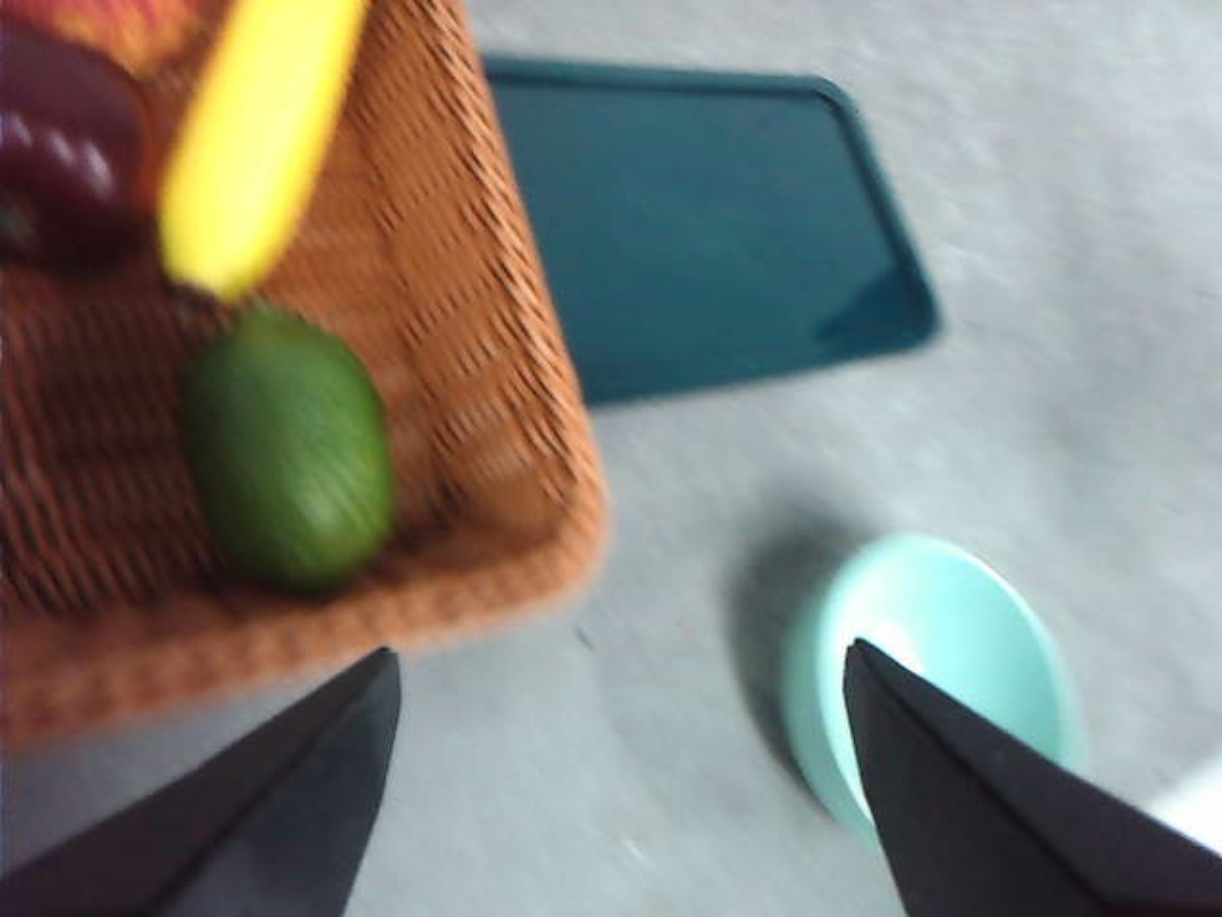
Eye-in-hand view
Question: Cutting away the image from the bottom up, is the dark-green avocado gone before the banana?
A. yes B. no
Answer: A.

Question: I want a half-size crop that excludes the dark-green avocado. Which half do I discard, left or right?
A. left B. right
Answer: A.

